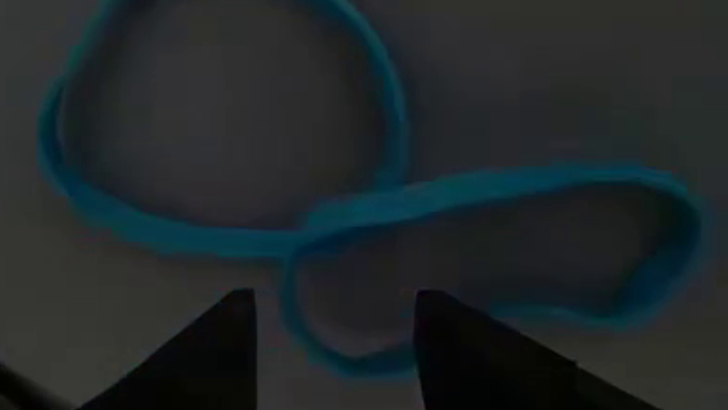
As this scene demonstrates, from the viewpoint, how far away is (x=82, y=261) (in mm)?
119

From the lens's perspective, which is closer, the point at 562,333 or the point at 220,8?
the point at 220,8

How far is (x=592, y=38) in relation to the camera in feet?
0.333

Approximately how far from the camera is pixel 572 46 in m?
0.102

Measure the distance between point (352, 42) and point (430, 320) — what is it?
0.046m

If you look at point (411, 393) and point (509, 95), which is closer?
point (509, 95)

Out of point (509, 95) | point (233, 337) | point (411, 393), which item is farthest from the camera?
point (411, 393)

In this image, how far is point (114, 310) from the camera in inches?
4.87

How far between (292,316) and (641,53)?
0.075 m

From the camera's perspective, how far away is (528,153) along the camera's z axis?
107mm

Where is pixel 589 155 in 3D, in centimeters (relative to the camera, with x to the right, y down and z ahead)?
(3.7, -0.8, 10.9)

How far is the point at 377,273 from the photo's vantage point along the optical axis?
0.387 ft

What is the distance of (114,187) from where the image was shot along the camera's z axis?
0.112 meters

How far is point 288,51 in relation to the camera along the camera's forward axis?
102 mm

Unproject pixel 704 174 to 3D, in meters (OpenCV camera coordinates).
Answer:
(0.056, -0.005, 0.110)

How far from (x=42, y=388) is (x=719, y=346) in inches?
5.57

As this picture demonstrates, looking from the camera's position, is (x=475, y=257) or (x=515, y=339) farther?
(x=475, y=257)

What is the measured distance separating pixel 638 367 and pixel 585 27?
0.067 meters

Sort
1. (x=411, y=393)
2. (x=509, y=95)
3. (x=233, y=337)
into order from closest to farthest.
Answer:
(x=233, y=337), (x=509, y=95), (x=411, y=393)

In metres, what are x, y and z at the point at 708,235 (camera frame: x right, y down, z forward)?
(0.059, 0.005, 0.115)

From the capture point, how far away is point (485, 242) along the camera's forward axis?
115mm

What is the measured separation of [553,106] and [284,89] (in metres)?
0.044
